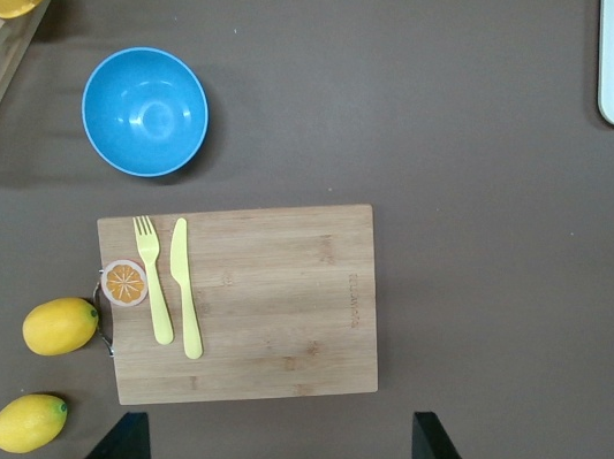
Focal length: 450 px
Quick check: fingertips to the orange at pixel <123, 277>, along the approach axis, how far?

14.8 inches

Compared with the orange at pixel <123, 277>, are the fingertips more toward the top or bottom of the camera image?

bottom

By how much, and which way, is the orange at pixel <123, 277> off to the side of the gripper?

8.5 inches left

